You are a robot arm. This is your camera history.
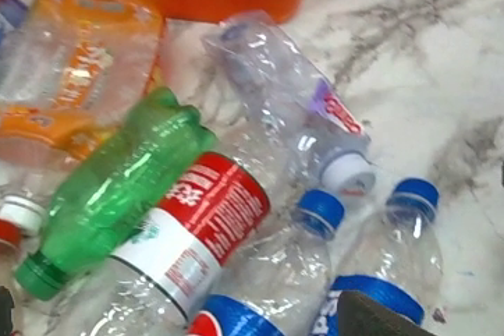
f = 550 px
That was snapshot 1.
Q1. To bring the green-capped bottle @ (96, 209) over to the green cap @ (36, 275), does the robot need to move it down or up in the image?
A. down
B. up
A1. A

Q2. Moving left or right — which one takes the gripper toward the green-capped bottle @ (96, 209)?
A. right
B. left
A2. B

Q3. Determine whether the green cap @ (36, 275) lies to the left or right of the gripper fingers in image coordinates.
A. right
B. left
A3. B

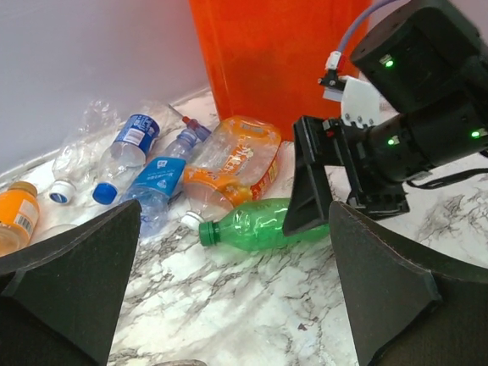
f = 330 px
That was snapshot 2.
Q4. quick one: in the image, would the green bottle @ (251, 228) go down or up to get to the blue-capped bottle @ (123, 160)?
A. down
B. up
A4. B

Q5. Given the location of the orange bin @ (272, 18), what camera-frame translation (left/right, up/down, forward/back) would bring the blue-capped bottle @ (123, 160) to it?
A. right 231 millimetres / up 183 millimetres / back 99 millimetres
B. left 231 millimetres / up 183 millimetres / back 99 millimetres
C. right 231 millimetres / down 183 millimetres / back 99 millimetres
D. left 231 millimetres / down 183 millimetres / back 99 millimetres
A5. A

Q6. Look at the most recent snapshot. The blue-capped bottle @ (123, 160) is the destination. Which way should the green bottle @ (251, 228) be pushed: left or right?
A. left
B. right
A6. A

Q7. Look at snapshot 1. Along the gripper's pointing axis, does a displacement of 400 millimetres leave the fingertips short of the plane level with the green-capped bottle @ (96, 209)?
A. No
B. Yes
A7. A

